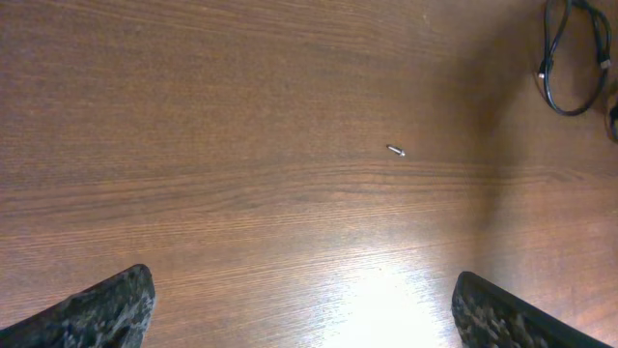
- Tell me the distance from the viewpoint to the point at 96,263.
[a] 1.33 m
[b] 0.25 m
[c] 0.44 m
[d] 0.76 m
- [b]
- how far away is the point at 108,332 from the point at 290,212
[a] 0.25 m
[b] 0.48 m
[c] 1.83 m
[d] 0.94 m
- [a]
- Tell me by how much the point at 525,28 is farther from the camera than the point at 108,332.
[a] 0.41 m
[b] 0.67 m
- [a]
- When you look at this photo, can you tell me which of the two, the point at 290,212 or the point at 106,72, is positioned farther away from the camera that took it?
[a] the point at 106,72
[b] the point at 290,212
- [b]
